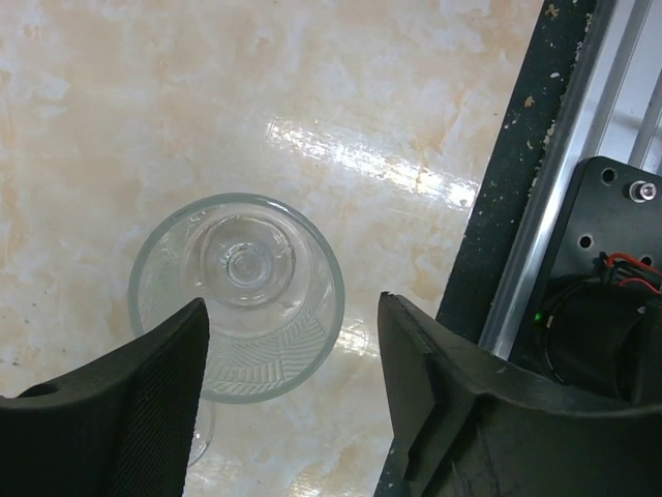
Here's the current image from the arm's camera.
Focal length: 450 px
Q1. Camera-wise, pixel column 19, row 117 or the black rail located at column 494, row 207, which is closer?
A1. Pixel column 19, row 117.

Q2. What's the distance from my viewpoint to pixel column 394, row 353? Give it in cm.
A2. 12.9 centimetres.

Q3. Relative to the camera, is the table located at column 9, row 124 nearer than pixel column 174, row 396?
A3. No.

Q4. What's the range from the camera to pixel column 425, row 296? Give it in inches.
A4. 10.6 inches.

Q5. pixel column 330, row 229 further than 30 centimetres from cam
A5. No.

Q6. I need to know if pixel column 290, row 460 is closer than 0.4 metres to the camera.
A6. Yes.

